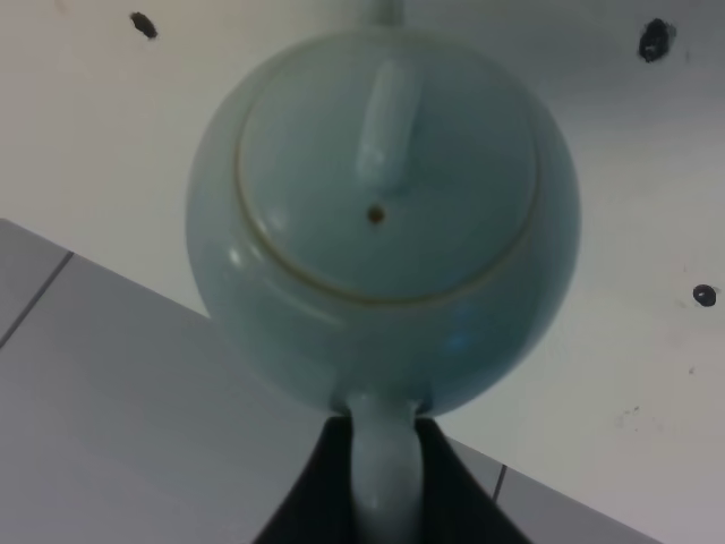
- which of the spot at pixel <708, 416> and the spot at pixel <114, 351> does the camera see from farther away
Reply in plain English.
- Of the spot at pixel <708, 416> and the spot at pixel <114, 351>, the one with the larger depth is the spot at pixel <114, 351>.
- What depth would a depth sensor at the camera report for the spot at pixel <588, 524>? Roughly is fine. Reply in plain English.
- The z-distance from the camera to the spot at pixel <588, 524> is 541 mm.
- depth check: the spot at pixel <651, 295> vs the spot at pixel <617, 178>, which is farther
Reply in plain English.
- Of the spot at pixel <651, 295> and the spot at pixel <617, 178>, the one farther from the camera is the spot at pixel <651, 295>.
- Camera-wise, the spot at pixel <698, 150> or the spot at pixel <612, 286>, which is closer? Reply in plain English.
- In this photo, of the spot at pixel <698, 150> and the spot at pixel <612, 286>, the one closer to the camera is the spot at pixel <698, 150>.
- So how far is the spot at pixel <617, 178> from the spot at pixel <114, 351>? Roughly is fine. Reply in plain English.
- Measured in 3D, the distance from the spot at pixel <617, 178> to the spot at pixel <114, 351> is 433 mm.
